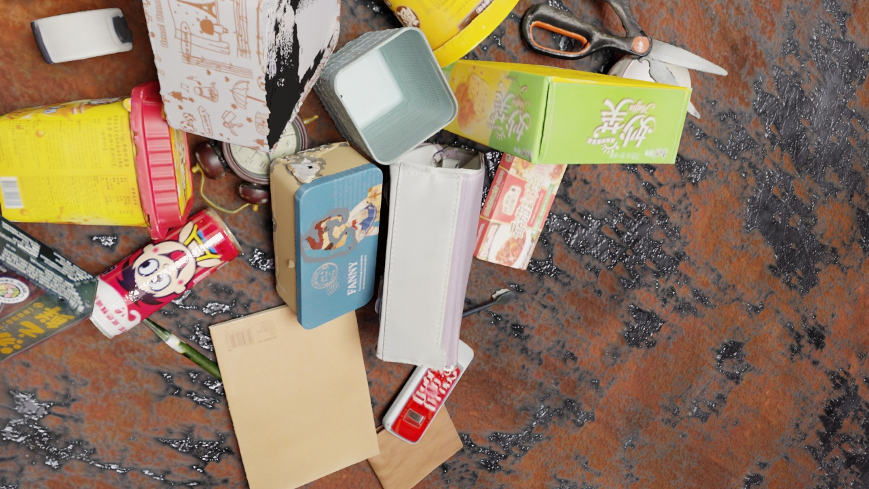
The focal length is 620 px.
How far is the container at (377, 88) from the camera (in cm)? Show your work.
Edges: (355, 38), (420, 144)
Real span ≈ 11.2 cm
Apparent span = √((420 − 355)² + (144 − 38)²) = 124 px
Distance from the camera = focal length × real span / apparent span = 620 × 11.2 / 124 = 56.0 cm
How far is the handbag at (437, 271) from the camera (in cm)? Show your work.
Edges: (440, 145), (412, 364)
Real span ≈ 22.3 cm
Apparent span = √((440 − 412)² + (364 − 145)²) = 221 px
Distance from the camera = focal length × real span / apparent span = 620 × 22.3 / 221 = 62.6 cm
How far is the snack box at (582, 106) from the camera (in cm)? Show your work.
Edges: (451, 89), (685, 119)
Real span ≈ 22.3 cm
Apparent span = √((685 − 451)² + (119 − 89)²) = 236 px
Distance from the camera = focal length × real span / apparent span = 620 × 22.3 / 236 = 58.6 cm
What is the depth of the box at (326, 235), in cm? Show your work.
Edges: (322, 145), (322, 324)
Real span ≈ 16.9 cm
Apparent span = 324 − 145 = 179 px
Distance from the camera = focal length × real span / apparent span = 620 × 16.9 / 179 = 58.5 cm
